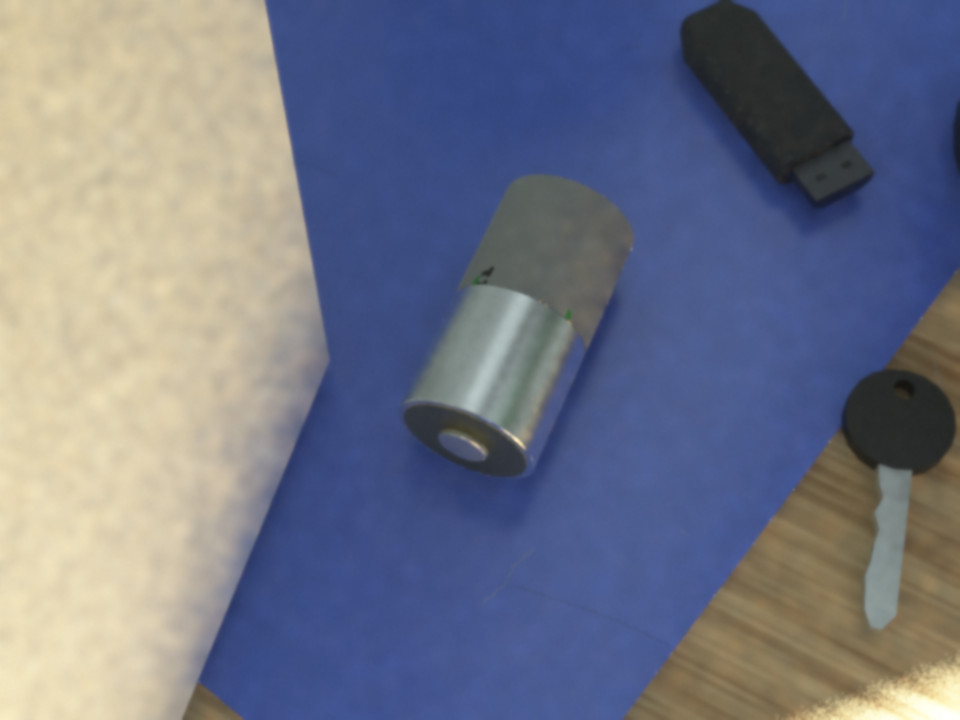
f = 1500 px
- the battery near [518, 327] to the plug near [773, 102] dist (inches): 3.2
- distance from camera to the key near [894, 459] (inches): 10.6
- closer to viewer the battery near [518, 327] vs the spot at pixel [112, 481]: spot at pixel [112, 481]
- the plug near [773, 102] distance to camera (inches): 11.7
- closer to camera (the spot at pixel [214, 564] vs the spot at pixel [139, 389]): spot at pixel [139, 389]
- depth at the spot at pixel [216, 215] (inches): 7.6
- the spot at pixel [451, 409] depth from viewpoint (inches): 9.9
